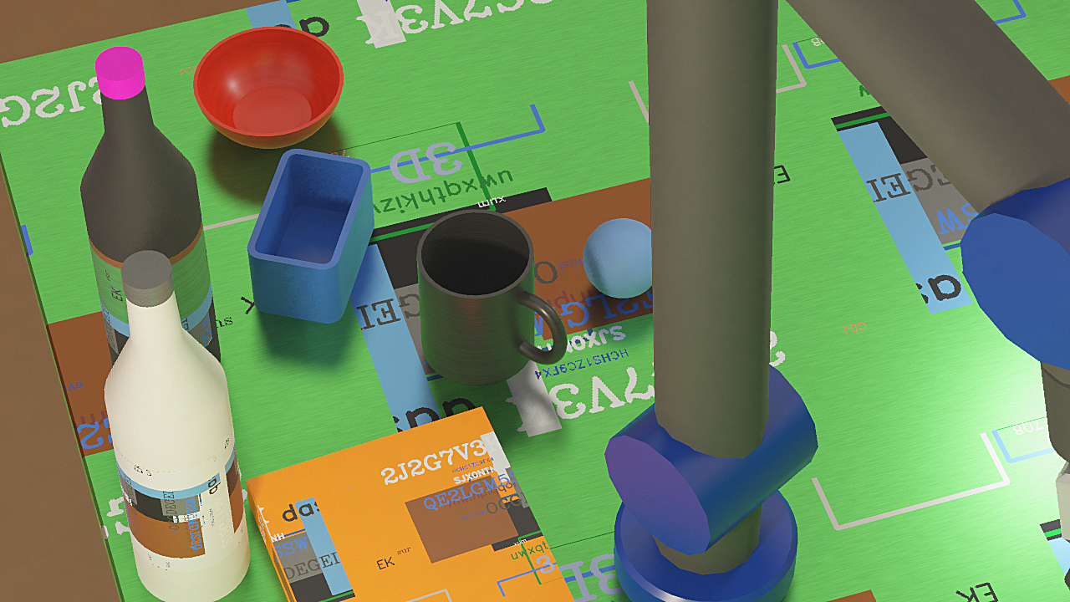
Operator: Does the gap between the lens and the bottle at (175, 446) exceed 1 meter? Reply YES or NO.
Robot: YES
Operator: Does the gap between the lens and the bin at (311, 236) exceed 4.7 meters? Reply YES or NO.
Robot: NO
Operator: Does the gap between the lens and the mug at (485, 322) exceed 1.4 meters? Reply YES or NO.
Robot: YES
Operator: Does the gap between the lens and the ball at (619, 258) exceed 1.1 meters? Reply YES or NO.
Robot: YES
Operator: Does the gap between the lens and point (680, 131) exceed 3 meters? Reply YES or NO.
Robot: NO
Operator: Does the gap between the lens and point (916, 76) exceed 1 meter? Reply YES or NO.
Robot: YES
